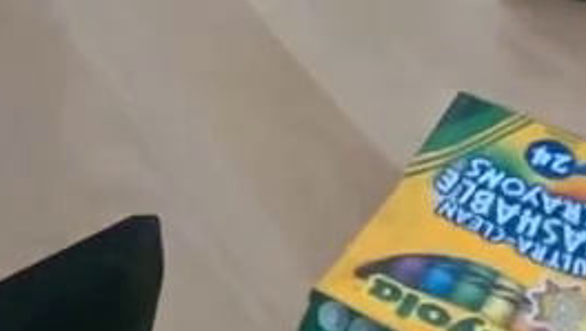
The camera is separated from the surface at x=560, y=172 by two hundred six millimetres.
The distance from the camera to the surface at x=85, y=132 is two hundred fifty-two millimetres.
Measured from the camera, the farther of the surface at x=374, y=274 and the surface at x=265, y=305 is the surface at x=265, y=305.
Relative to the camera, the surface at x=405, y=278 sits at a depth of one hundred seventy-five millimetres.
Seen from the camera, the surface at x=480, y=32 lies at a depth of three hundred ten millimetres.
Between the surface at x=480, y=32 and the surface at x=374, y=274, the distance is one hundred seventy-two millimetres.
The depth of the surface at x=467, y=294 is one hundred seventy-three millimetres.
